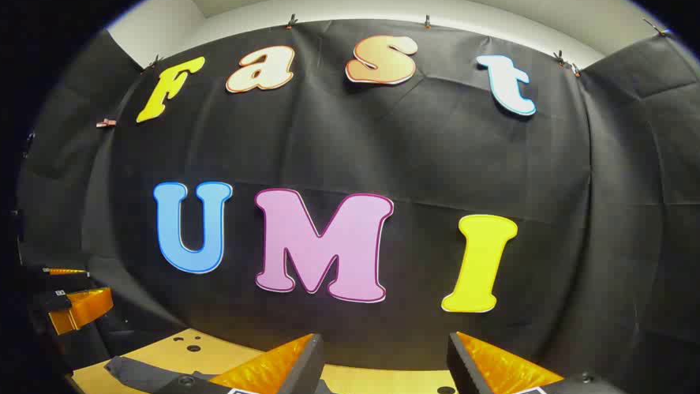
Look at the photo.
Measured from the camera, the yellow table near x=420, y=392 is 18.9 in away.
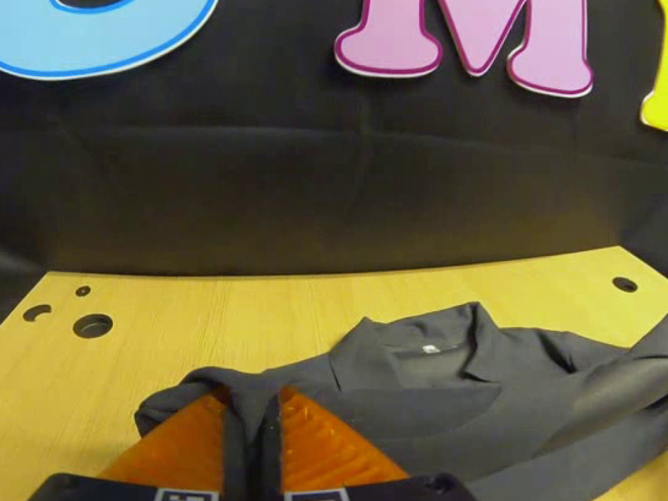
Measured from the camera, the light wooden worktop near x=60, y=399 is 12.2 in away.
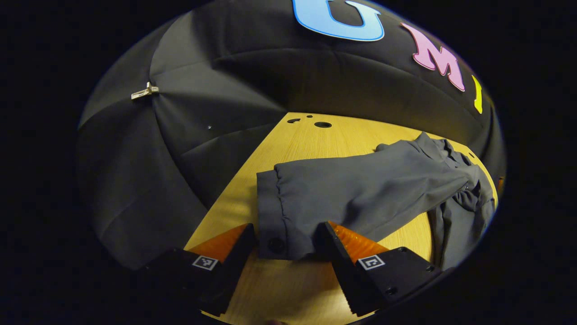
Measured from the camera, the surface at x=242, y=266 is 3.5 in away.
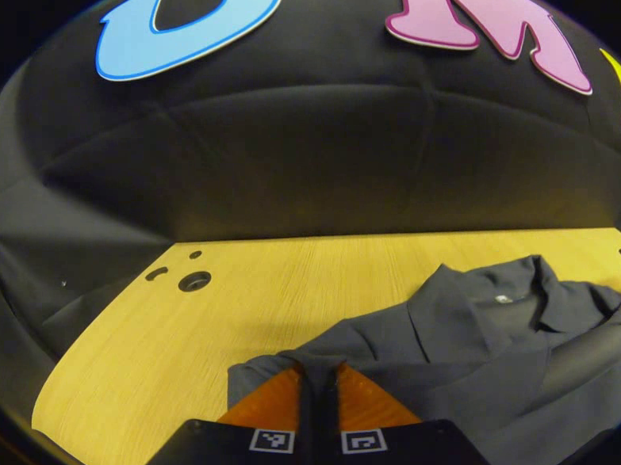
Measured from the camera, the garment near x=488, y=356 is 6.2 in away.
